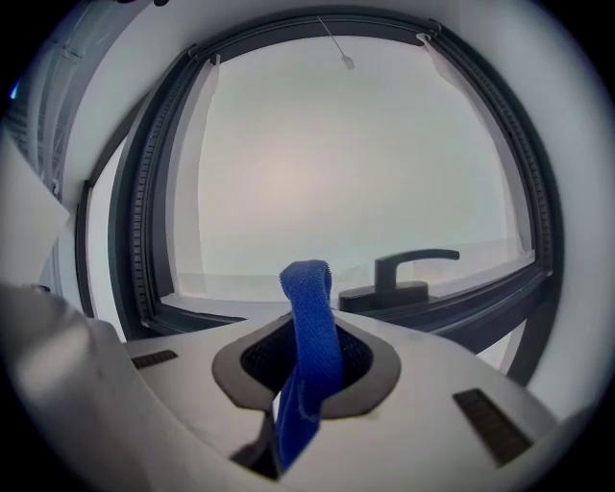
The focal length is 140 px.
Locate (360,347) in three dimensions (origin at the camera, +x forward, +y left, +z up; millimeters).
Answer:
(62, -26, -54)

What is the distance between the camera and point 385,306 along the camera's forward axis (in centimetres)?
15.2

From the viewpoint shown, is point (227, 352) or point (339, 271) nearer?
point (227, 352)

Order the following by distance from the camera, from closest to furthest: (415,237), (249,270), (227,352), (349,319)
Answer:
1. (227,352)
2. (349,319)
3. (415,237)
4. (249,270)

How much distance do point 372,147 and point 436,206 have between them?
0.442 feet

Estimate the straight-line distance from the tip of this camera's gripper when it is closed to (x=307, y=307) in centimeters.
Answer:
3.5

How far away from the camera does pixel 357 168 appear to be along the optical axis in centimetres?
19.5

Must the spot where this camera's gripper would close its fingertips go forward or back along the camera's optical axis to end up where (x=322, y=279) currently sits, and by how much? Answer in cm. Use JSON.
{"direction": "back", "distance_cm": 2.0}

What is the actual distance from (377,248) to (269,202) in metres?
0.172

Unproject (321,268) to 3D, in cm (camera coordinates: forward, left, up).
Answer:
(9.1, -0.8, -1.7)

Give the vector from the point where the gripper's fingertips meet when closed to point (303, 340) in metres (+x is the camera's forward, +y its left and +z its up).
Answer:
(-0.038, -0.004, 0.001)

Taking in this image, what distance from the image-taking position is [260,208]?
21.6 centimetres

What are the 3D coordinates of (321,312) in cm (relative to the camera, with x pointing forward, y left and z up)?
(7.4, -0.6, -3.8)

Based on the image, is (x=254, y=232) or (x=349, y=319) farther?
(x=254, y=232)

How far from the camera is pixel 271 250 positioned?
0.213m

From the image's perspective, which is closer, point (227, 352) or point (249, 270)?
point (227, 352)

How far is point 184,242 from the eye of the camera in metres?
0.234

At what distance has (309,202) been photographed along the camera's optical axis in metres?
0.205

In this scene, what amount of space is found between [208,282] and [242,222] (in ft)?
0.432

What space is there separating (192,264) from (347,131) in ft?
1.191

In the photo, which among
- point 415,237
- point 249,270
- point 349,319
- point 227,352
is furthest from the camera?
point 249,270

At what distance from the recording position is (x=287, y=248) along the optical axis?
0.209 m

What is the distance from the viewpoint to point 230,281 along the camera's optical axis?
22.2cm

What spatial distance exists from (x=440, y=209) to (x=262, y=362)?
0.279 metres

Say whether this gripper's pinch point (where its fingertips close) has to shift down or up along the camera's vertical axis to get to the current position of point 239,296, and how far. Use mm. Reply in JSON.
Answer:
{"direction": "down", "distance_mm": 37}

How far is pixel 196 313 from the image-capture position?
0.559 feet

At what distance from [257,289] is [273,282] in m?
0.032
